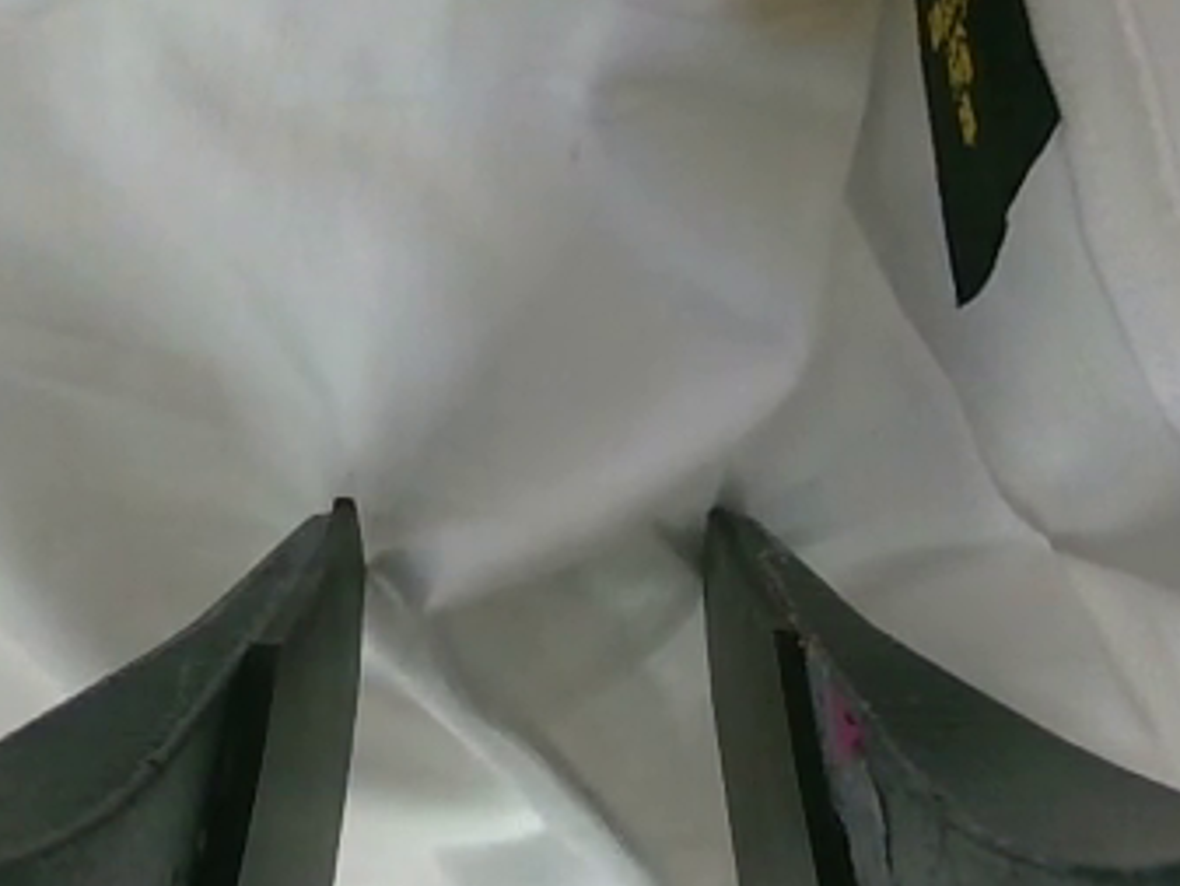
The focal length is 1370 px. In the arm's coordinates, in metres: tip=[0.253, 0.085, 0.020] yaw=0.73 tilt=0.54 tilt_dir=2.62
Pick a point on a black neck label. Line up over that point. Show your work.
Black neck label: at (964, 40)
Spot straight below the gripper: (532, 547)
Error right in the picture ≈ 0.039 m
Error up in the picture ≈ 0.056 m
Picture right, in the arm's axes = (cos(yaw), sin(yaw)) = (cos(0.73), sin(0.73)) = (0.745, 0.667)
Picture up, in the arm's axes = (-sin(yaw), cos(yaw)) = (-0.667, 0.745)
Move = error right × picture right + error up × picture up = 0.039 × (0.745, 0.667) + 0.056 × (-0.667, 0.745) = (-0.008, 0.068) m
Goal = tip + move = (0.253, 0.085) + (-0.008, 0.068) = (0.245, 0.153) m
Distance to move = √((-0.008)² + 0.068²) = 0.068 m
Lined up already (within 0.02 m)? 0.068 ≥ 0.02, so no
